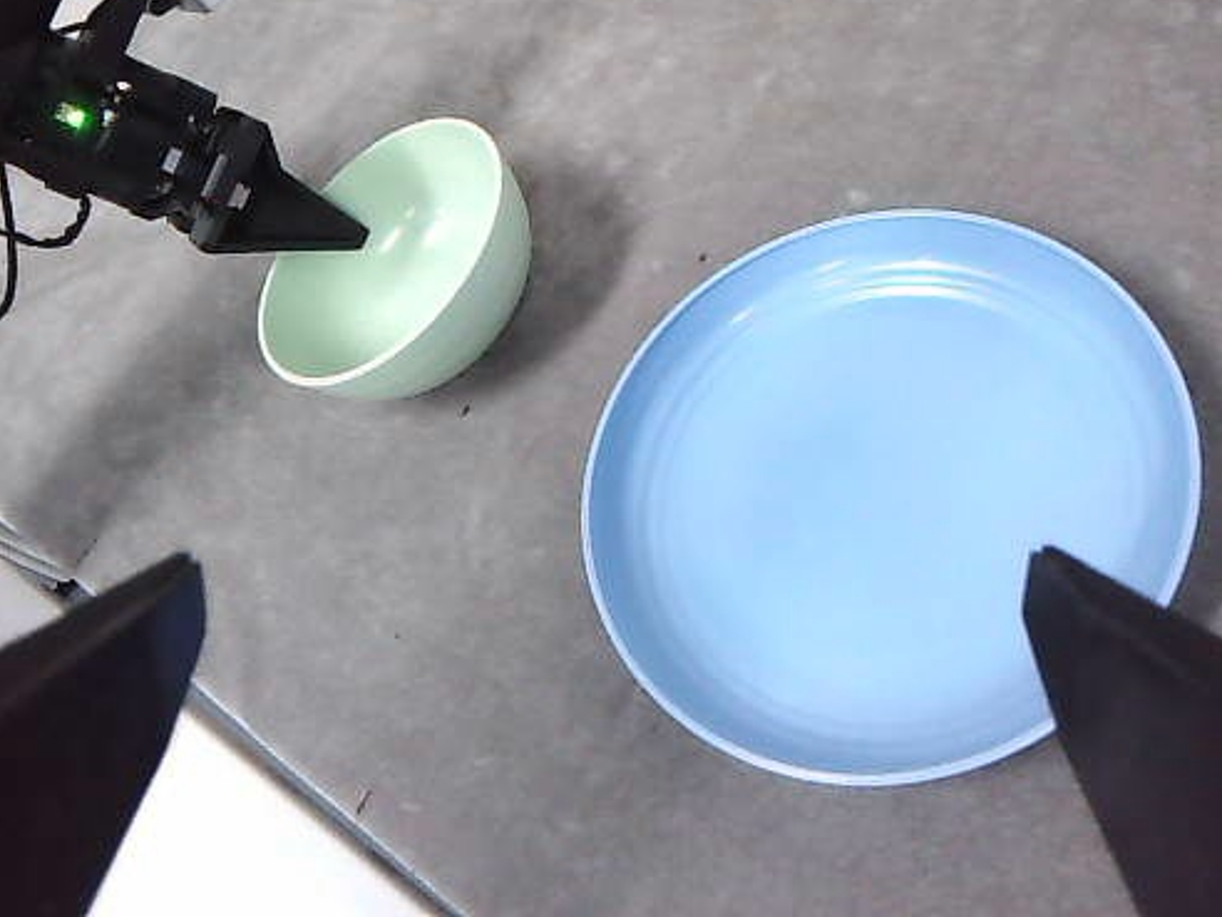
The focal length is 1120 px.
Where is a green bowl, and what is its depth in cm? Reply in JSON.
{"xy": [386, 319], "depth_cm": 52.3}
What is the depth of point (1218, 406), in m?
0.35
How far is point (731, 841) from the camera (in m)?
0.34
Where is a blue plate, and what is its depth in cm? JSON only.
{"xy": [900, 401], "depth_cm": 38.8}
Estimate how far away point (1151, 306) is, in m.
0.37
